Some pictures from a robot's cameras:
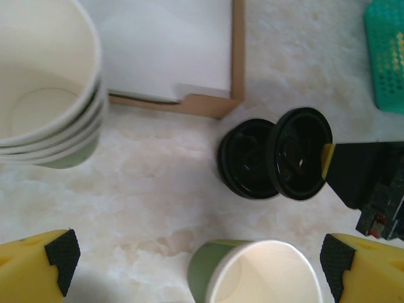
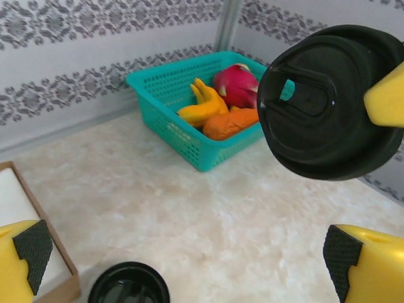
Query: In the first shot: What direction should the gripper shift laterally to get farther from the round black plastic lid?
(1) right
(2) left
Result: (2)
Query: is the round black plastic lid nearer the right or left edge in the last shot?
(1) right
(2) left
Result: (2)
